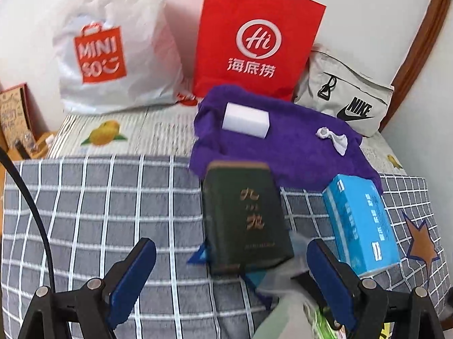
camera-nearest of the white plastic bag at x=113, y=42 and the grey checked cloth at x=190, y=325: grey checked cloth
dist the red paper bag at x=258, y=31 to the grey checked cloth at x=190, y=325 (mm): 463
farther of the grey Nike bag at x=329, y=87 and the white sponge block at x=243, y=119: grey Nike bag
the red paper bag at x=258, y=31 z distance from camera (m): 0.31
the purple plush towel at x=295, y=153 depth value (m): 0.37
